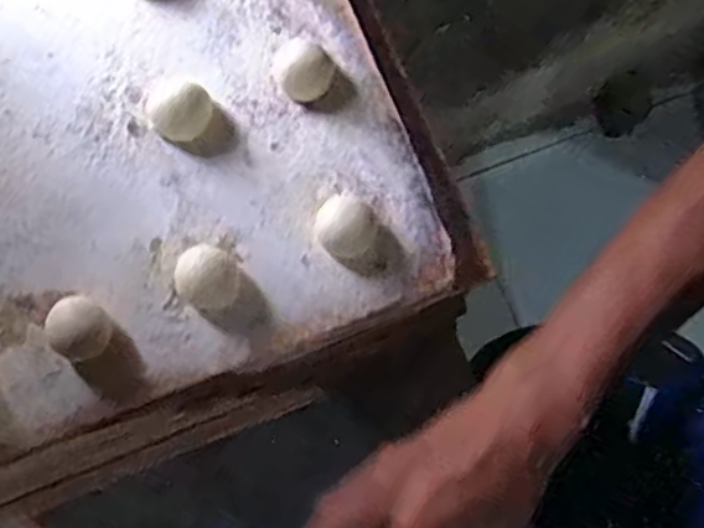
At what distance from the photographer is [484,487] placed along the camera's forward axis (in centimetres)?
36.2

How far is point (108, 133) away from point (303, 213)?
0.393 feet

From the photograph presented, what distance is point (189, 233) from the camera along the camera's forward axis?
39.2 centimetres

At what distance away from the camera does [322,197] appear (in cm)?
39.7

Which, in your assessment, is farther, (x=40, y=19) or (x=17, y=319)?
(x=40, y=19)

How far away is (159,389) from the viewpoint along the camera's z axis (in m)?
0.374

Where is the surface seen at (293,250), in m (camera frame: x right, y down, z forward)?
(-0.032, -0.007, 0.391)

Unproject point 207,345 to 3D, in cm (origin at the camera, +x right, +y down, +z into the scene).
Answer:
(-7.6, 4.3, 38.1)

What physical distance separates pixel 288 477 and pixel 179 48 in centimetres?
34.5

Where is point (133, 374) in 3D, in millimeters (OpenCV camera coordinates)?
(-114, 58, 375)

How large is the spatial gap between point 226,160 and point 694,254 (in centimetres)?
25.2

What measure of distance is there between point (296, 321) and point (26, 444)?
0.506ft

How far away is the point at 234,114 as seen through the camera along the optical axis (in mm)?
405

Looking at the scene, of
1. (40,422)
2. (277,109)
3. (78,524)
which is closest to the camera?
(40,422)

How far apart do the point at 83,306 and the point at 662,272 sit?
30.1 cm

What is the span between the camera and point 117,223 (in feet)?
1.292

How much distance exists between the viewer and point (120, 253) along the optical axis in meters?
0.390

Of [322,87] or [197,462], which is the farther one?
[197,462]

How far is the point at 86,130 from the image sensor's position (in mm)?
406

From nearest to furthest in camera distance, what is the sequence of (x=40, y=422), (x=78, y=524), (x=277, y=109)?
(x=40, y=422), (x=277, y=109), (x=78, y=524)

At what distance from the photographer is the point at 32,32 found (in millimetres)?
419

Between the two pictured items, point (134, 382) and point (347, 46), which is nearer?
point (134, 382)

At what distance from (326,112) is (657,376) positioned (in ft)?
0.967
